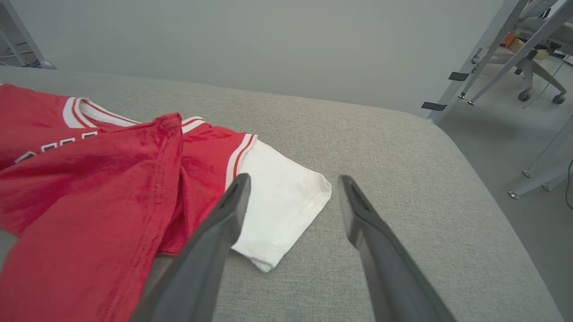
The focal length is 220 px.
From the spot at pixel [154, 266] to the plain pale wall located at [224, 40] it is 527 mm.
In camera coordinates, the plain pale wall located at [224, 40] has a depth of 535 mm.
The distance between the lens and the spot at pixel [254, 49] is 545 mm.
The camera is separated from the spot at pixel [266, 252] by 197 mm.
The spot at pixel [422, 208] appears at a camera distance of 263 mm.
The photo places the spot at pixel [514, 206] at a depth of 828 mm.
